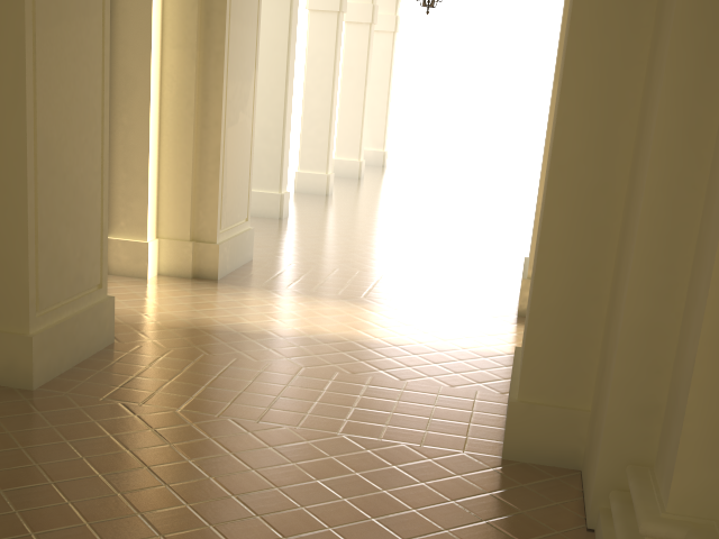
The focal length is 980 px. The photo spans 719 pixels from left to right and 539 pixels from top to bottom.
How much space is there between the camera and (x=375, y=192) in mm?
21669

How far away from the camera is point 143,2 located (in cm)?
1084

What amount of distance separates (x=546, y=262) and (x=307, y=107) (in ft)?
47.0

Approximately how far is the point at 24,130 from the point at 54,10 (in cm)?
93

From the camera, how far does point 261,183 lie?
16748 mm

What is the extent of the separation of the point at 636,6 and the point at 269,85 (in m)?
10.9

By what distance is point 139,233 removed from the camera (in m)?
11.3

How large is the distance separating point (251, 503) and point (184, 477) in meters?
0.53

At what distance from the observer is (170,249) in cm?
1157

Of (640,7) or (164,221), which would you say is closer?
(640,7)

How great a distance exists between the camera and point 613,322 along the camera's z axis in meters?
5.90

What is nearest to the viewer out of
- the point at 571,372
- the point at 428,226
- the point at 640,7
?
the point at 640,7

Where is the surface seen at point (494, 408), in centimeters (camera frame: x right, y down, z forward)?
(107, 110, 779)

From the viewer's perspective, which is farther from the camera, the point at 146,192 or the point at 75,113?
the point at 146,192

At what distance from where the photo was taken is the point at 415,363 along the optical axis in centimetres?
886

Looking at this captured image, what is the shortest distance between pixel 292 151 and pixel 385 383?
2318 centimetres

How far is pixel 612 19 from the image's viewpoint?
6.17 m

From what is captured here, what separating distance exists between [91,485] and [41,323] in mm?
2086

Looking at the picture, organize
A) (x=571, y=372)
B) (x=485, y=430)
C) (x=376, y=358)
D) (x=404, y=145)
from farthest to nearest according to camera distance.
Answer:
(x=404, y=145), (x=376, y=358), (x=485, y=430), (x=571, y=372)

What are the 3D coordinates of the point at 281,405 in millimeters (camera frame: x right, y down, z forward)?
(-594, 1038, 7408)

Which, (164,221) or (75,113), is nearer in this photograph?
(75,113)

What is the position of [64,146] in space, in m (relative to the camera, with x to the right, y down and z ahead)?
(-2.25, -0.93, 7.55)

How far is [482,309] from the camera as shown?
11.3 meters
